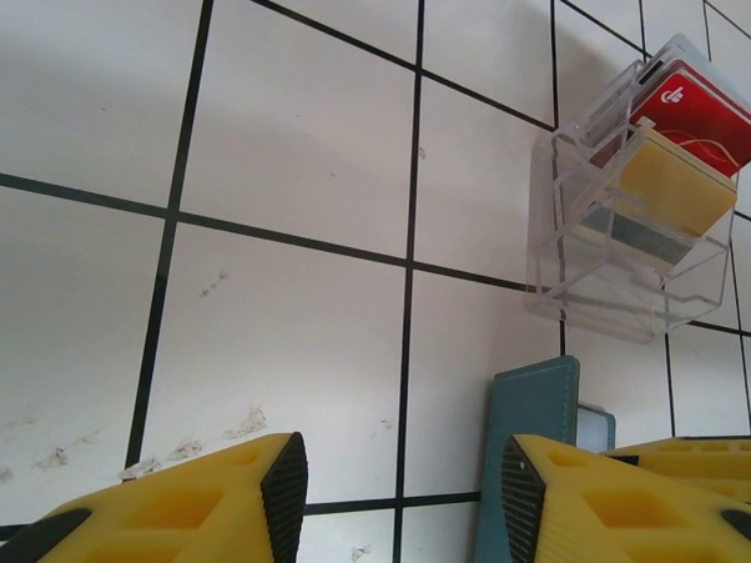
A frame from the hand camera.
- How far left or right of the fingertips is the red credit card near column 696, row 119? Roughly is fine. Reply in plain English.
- Roughly 145 mm right.
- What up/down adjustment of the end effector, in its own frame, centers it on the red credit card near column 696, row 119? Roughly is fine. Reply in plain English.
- Moving 35 mm up aligns it.
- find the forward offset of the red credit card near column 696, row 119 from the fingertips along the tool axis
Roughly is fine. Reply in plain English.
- 182 mm in the pointing direction.
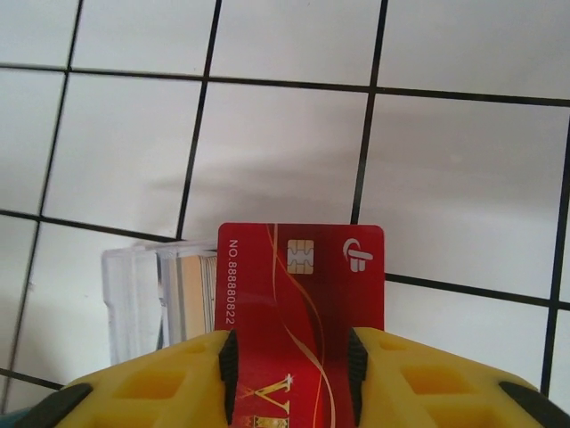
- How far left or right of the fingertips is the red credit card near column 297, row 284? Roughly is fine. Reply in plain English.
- Roughly 2 mm right.
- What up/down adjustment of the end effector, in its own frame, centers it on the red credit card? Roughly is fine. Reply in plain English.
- Moving 4 mm up aligns it.
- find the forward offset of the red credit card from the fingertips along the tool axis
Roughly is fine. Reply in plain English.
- 22 mm in the pointing direction.
